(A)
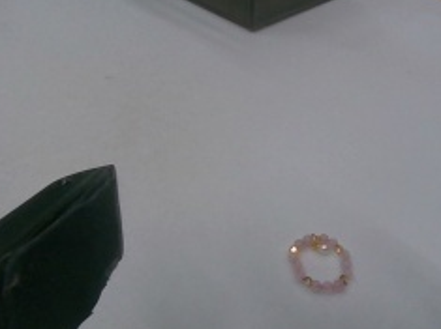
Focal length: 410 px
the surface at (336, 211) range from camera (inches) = 7.3
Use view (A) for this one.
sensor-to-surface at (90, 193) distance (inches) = 3.1
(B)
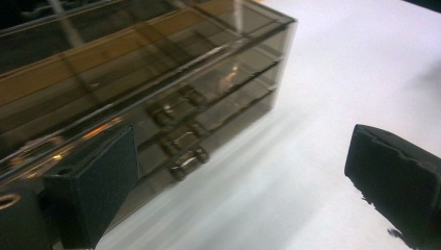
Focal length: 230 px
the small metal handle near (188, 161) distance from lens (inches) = 7.6
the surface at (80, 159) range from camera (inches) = 2.5
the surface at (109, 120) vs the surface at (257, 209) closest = surface at (109, 120)
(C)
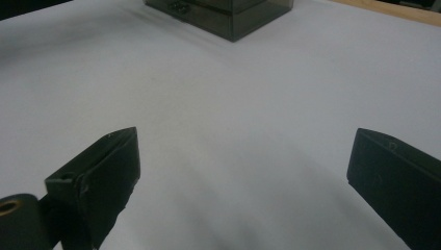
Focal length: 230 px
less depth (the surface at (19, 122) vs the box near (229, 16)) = surface at (19, 122)
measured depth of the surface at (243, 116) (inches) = 8.1
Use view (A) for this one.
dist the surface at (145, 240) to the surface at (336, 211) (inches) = 3.4
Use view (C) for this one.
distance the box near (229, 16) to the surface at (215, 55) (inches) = 2.0
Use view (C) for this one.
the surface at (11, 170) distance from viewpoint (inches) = 7.4
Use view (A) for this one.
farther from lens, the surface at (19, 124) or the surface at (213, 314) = surface at (19, 124)
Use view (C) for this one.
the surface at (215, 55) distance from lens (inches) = 11.0
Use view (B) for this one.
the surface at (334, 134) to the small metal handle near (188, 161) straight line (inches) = 6.2
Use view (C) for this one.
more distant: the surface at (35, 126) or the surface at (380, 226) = surface at (35, 126)
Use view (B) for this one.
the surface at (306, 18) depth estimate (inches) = 15.3
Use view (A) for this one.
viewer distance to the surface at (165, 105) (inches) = 9.8
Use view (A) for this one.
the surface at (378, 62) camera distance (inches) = 11.1
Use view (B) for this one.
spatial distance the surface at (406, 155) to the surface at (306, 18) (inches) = 15.3
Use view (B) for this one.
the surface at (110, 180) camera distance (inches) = 2.8
